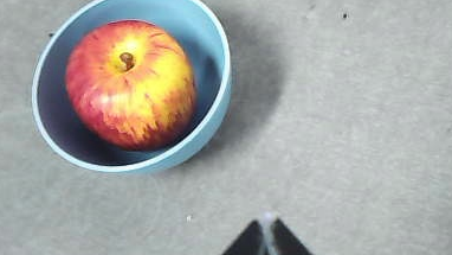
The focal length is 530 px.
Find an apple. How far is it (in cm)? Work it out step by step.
Position in the image: (129, 77)
Endpoints: (65, 85), (194, 85)
Size in the image = 194 − 65 = 129 px
Physical size ≈ 7.2 cm
Distance from the camera = focal length × physical size ÷ size in the image = 530 × 7.2 ÷ 129 = 29.6 cm
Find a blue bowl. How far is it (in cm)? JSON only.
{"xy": [168, 7], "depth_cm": 34.2}
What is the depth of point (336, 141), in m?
0.332
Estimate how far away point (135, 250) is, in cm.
33.0
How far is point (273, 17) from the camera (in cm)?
37.4
